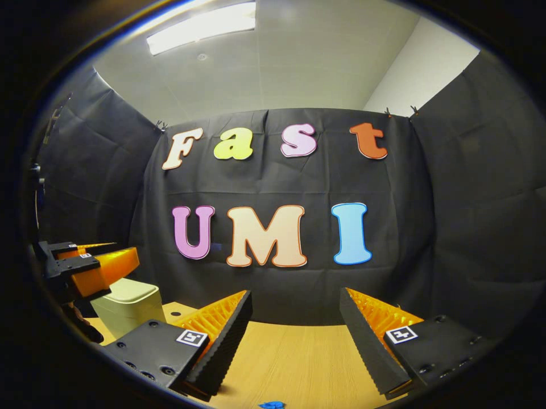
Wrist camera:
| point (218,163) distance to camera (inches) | 38.9 |
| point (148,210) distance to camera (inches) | 40.0 |
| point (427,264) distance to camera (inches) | 23.5 |
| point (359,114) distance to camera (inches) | 37.2 |
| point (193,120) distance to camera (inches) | 48.3 |
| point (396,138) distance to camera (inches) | 32.4 |
